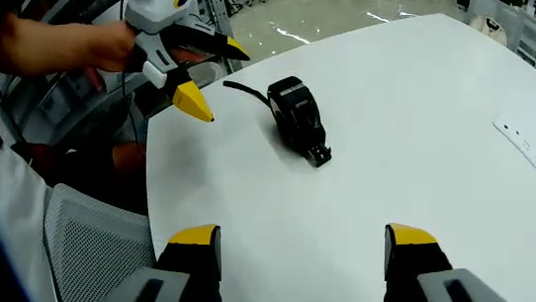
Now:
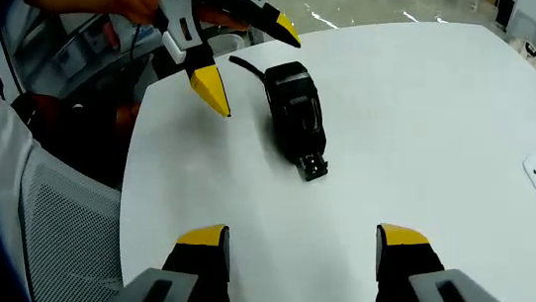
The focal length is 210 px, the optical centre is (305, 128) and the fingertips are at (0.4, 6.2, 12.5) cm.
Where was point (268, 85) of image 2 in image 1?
[273, 97]
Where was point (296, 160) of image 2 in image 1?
[305, 153]
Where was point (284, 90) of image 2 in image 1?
[289, 98]
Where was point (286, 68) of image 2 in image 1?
[286, 82]
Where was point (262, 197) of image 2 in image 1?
[283, 187]
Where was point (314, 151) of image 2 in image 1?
[318, 143]
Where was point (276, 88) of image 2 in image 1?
[281, 98]
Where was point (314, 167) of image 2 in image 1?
[320, 155]
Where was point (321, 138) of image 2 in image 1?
[321, 131]
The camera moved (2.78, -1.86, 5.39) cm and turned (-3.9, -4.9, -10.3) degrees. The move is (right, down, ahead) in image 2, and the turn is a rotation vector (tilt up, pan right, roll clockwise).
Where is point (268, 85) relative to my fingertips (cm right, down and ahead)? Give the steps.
In image 1: (273, 97)
Lens distortion: small
Without the rotation = (273, 97) rotated by (3.9, 4.9, 10.3) degrees = (298, 79)
Parallax in x = 298 - 268 = 30 px
Pixels from centre = 298 - 305 = -7 px
Depth = (focal length * move right - pixels from centre * move ahead) / parallax = (210 * 2.78 - (-7) * 5.39) / 30 = (583.8 - (-37.73)) / 30 = 621.53 / 30 = 20.7 cm
Right of the camera ≈ -3.8 cm
Down from the camera ≈ -4.4 cm
Offset = (right, down, depth) - fingertips = (-3.8, -4.4, 20.7) - (0.4, 6.2, 12.5) = (-4.2, -10.6, 8.2) cm
Between the fingers? no
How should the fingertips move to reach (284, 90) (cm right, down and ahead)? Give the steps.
In image 1: (289, 98)
Lens distortion: small
Without the rotation = (289, 98) rotated by (3.9, 4.9, 10.3) degrees = (314, 83)
Parallax in x = 314 - 284 = 30 px
Pixels from centre = 314 - 305 = 9 px
Depth = (focal length * move right - pixels from centre * move ahead) / parallax = (210 * 2.78 - 9 * 5.39) / 30 = (583.8 - 48.51) / 30 = 535.29 / 30 = 17.8 cm
Right of the camera = (x - centre x) * depth / focal length = (284 - 305) * 17.8 / 210 = -1.8 cm
Down from the camera = (y - centre y) * depth / focal length = (90 - 128) * 17.8 / 210 = -3.2 cm
Offset = (right, down, depth) - fingertips = (-1.8, -3.2, 17.8) - (0.4, 6.2, 12.5) = (-2.2, -9.4, 5.3) cm
Between the fingers? no
